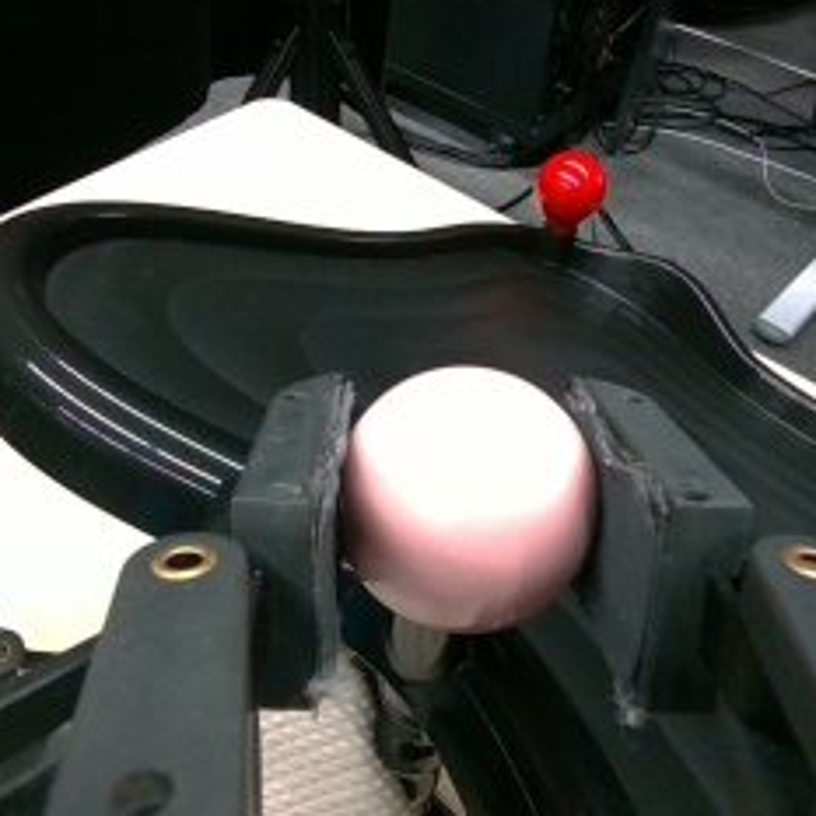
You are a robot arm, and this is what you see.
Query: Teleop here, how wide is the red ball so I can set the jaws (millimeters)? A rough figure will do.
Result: 32 mm.
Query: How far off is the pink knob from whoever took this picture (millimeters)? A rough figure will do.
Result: 82 mm.
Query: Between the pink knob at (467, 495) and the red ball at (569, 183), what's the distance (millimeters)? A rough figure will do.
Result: 271 mm.
